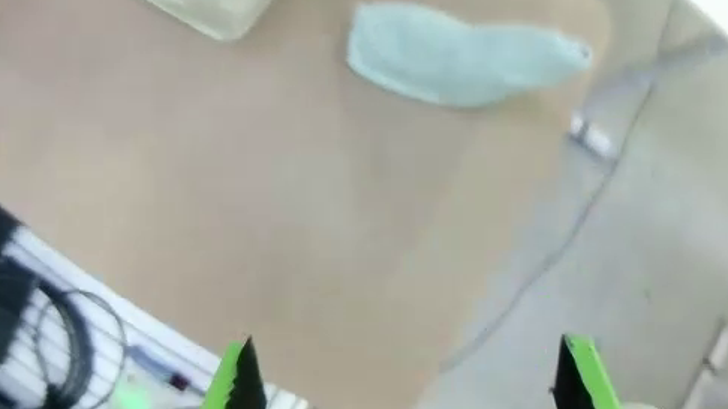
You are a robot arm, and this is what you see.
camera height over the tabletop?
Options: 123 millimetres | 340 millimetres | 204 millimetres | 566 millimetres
566 millimetres
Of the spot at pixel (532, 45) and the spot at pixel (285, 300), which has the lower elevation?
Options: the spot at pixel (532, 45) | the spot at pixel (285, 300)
the spot at pixel (285, 300)
